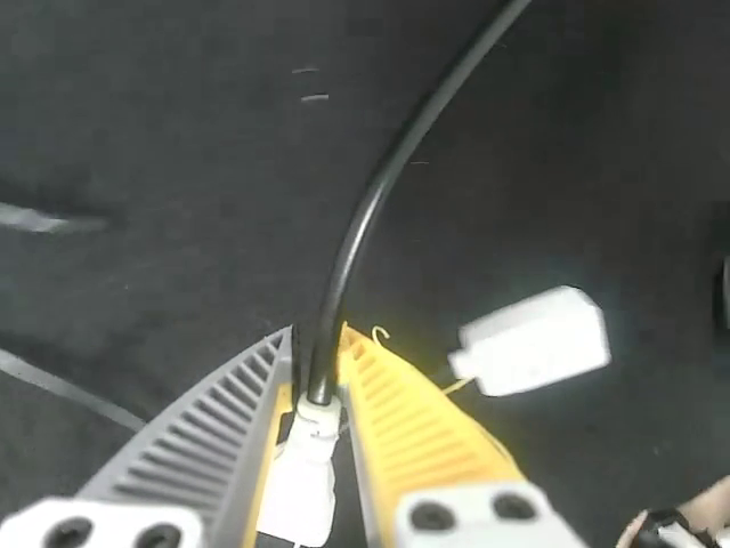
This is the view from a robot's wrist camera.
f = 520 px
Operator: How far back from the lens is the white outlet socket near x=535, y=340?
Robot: The white outlet socket near x=535, y=340 sits 8.4 in from the camera.
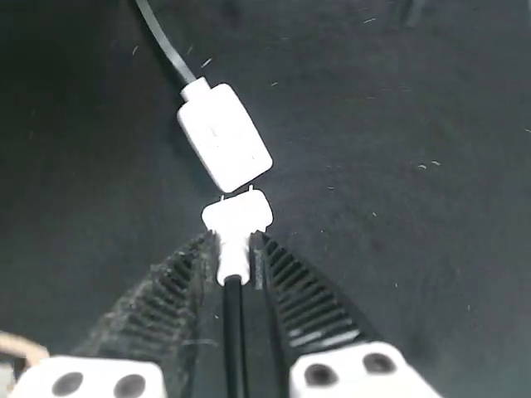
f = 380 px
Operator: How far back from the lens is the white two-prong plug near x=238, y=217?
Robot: The white two-prong plug near x=238, y=217 sits 5.4 in from the camera.
